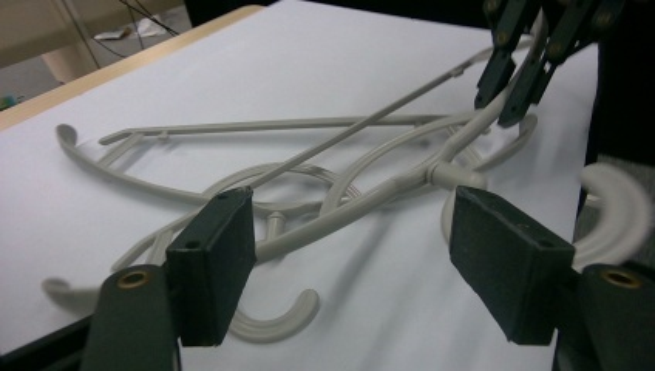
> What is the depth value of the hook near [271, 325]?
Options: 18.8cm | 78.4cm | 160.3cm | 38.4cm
18.8cm
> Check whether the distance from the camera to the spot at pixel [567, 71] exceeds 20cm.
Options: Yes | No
Yes
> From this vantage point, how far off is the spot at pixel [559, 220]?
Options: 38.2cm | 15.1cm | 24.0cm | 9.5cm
24.0cm
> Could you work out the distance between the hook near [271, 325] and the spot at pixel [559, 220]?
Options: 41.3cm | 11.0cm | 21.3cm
21.3cm
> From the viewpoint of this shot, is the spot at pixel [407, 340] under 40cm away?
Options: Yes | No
Yes
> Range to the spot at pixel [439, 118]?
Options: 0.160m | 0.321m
0.321m
